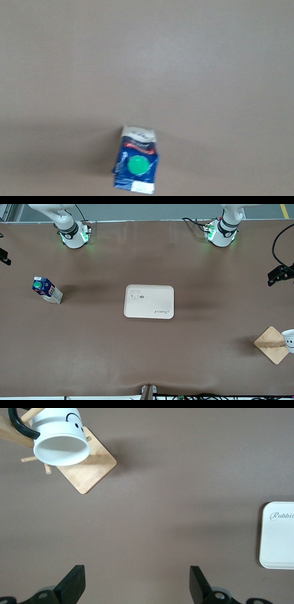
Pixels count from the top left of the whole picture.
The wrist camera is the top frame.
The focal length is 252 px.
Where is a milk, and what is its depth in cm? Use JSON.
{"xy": [136, 162], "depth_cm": 43.2}
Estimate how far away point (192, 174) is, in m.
0.640
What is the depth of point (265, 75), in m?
0.592
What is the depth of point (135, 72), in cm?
59.4
